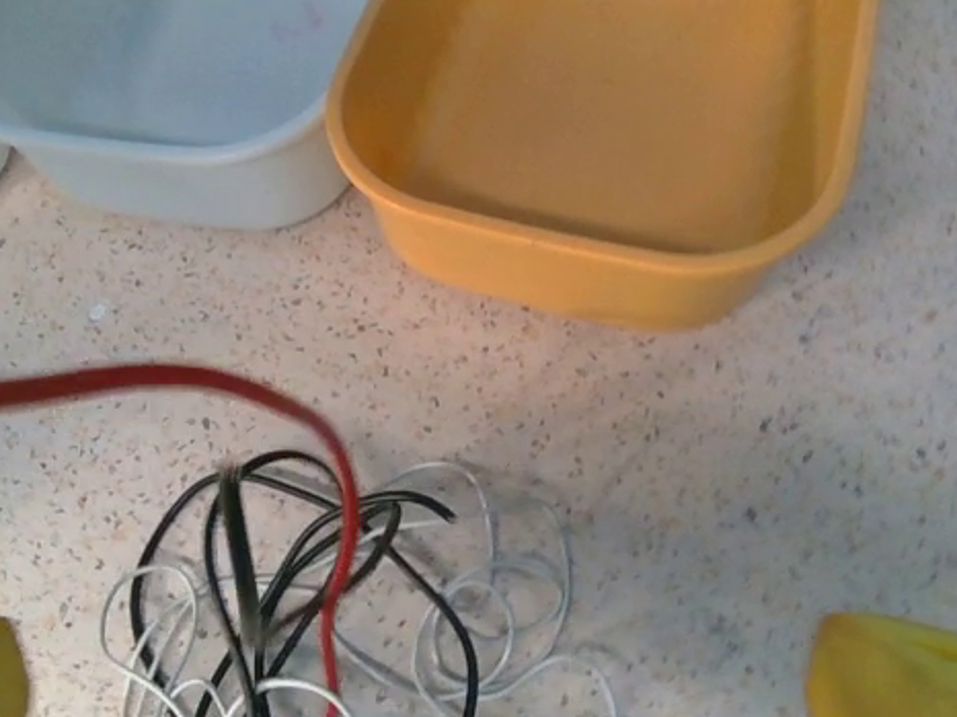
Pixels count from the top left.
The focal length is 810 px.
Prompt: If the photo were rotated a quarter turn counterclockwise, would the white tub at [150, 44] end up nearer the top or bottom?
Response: Bottom.

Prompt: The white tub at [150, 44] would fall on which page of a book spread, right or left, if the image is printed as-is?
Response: Left.

